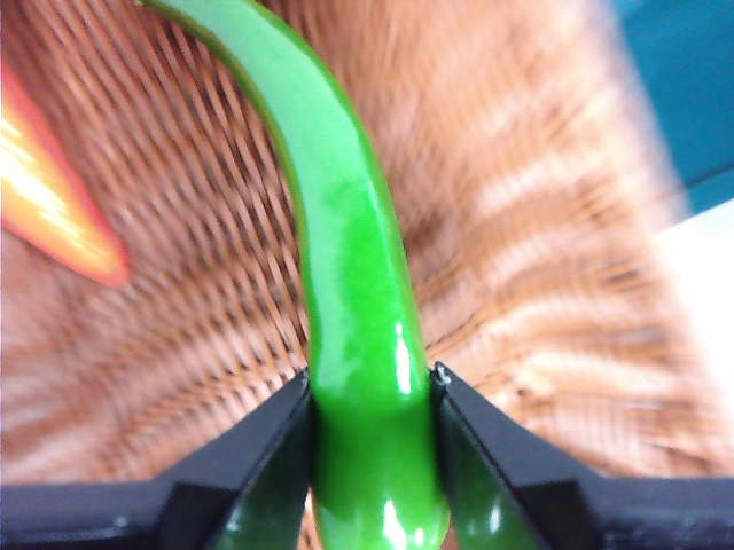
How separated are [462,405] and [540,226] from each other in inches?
2.72

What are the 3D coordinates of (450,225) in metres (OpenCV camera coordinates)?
(0.025, -0.017, 0.175)

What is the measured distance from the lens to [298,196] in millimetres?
117

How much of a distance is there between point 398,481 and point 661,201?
0.482ft

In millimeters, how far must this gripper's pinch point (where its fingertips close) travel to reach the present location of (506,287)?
61

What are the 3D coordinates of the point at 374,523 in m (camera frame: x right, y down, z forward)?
(0.000, 0.048, 0.101)

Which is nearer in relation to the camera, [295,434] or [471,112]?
[295,434]

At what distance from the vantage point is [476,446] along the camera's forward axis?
0.092 meters

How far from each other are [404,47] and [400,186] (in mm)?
44

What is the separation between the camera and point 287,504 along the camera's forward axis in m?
0.098

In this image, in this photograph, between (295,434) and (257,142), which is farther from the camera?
(257,142)

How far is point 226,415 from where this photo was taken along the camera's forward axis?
17.6 centimetres

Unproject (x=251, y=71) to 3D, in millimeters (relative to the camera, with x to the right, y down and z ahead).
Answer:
(-30, -49, 125)

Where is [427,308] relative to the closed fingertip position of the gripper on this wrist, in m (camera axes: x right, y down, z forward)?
(0.018, -0.016, 0.044)

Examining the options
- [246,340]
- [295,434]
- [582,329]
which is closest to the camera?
[295,434]

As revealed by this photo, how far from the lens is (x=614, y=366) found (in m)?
0.151

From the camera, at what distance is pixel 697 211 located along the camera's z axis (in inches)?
7.49

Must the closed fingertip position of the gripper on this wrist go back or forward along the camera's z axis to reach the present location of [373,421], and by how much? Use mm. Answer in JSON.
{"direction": "back", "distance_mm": 28}

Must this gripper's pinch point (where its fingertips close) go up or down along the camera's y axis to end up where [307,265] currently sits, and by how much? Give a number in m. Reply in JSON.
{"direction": "up", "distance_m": 0.029}

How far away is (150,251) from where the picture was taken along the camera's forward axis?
0.171 m

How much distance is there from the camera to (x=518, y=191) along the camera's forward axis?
0.153 metres

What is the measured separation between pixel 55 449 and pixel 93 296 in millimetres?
51

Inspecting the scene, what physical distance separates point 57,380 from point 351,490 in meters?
0.118

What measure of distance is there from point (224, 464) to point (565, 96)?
0.377ft

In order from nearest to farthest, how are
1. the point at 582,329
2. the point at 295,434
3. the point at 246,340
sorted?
the point at 295,434, the point at 582,329, the point at 246,340

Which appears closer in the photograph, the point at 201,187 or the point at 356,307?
the point at 356,307

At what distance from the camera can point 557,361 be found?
0.547 feet
